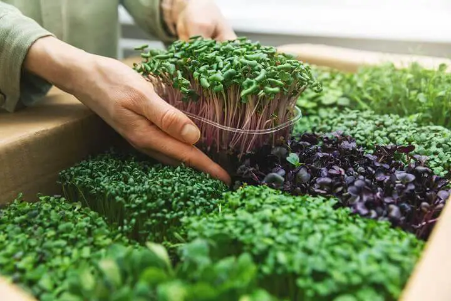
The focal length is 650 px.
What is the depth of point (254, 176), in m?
0.52
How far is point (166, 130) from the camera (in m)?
0.53
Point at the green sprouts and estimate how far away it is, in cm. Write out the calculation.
Position in the image: (229, 88)
Opposite edges: (134, 66), (319, 91)
Size in pixels = sqrt((319 - 134)^2 + (91 - 66)^2) = 187 px
Actual size ≈ 15.5 cm
Distance = focal length * actual size / size in pixels = 650 * 15.5 / 187 = 53.9 cm
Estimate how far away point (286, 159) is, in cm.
53.0
